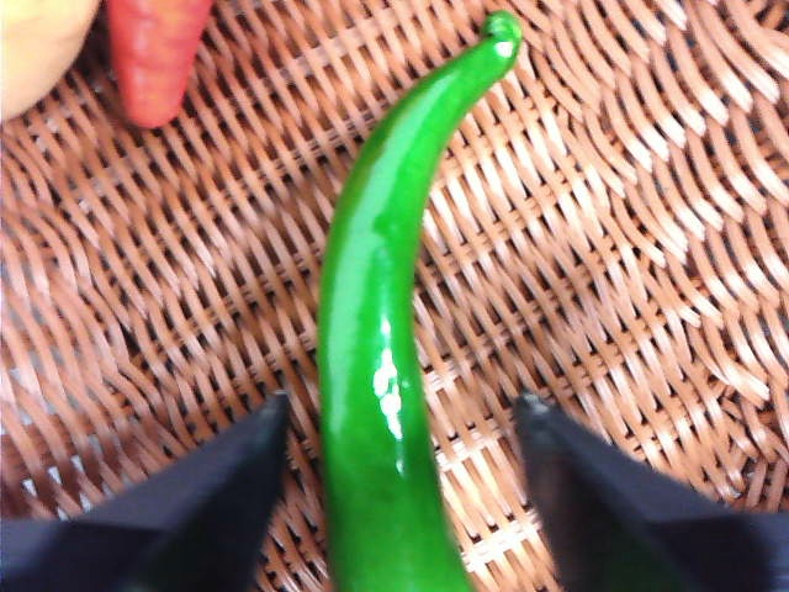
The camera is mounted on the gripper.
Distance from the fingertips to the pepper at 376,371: 0.5 inches.
